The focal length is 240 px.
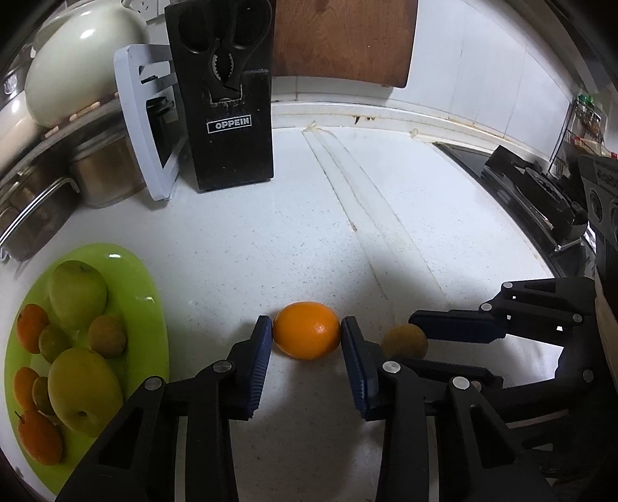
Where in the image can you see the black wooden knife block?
(232, 128)

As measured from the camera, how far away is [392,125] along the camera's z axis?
0.381 meters

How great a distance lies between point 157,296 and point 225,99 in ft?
0.570

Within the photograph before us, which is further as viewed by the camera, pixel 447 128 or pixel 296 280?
pixel 447 128

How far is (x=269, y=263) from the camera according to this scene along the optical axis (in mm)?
170

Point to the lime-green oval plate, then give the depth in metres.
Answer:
[151, 309], 0.120 metres

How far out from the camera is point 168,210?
0.209 m

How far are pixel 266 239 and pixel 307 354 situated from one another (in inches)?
4.02

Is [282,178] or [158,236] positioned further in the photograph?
[282,178]

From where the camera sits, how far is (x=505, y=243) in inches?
7.97

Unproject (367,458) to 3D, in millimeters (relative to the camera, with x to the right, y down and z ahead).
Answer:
(32, 103, 90)

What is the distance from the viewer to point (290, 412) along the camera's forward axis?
0.352 ft

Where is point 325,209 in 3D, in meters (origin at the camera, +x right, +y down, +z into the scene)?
(0.018, -0.048, 0.213)

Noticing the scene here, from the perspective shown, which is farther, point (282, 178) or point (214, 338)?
point (282, 178)

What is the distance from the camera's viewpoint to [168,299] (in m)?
0.146

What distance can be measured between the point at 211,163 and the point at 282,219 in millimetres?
94

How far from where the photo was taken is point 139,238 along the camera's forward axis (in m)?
0.183

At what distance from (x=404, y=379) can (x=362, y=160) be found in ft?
0.917

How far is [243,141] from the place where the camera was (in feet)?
0.655
